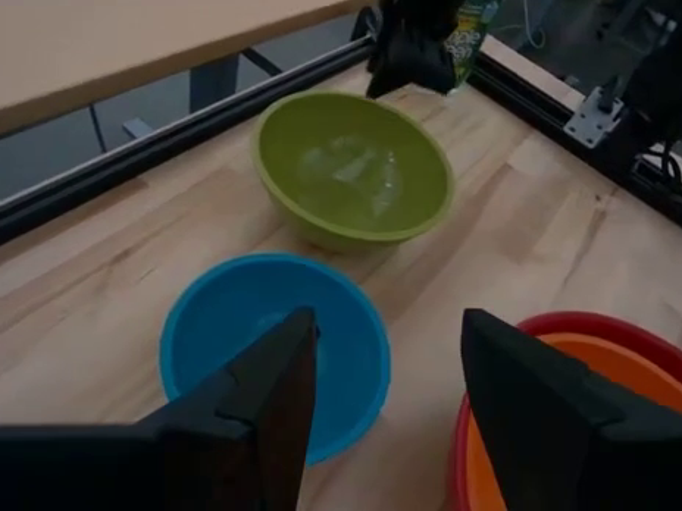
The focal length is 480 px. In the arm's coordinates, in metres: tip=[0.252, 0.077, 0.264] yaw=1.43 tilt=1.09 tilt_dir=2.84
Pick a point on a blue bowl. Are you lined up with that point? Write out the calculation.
Blue bowl: at (230, 317)
Going straight down, the gripper lands: below the image
Error right in the image ≈ -0.041 m
Error up in the image ≈ 0.142 m
Image right, in the arm's axes = (cos(yaw), sin(yaw)) = (cos(1.43), sin(1.43)) = (0.140, 0.990)
Image up, in the arm's axes = (-sin(yaw), cos(yaw)) = (-0.990, 0.140)
Move = error right * image right + error up * image up = -0.041 * (0.140, 0.990) + 0.142 * (-0.990, 0.140) = (-0.146, -0.021) m
Target = tip + move = (0.252, 0.077) + (-0.146, -0.021) = (0.106, 0.056) m
Length of the move = sqrt((-0.146)^2 + (-0.021)^2) = 0.148 m
Lined up (within 0.02 m)? 0.148 >= 0.02, so no
